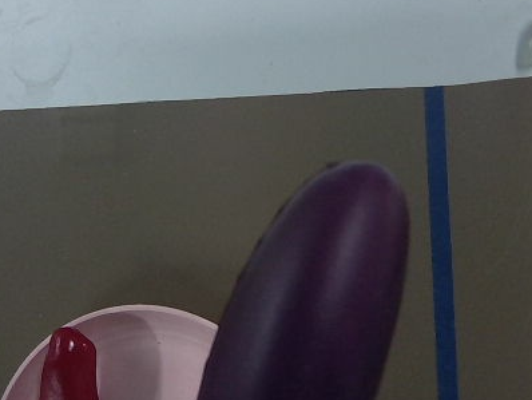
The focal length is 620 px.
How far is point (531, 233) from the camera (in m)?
0.32
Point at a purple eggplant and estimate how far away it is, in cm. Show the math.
Location: (294, 365)
Edges: (228, 303), (388, 345)
Size in pixels = sqrt((388 - 228)^2 + (345 - 303)^2) = 165 px
True size: about 3.5 cm
Distance from the camera = focal length * true size / size in pixels = 620 * 3.5 / 165 = 13.2 cm
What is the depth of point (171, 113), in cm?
38.8
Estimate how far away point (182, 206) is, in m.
0.38
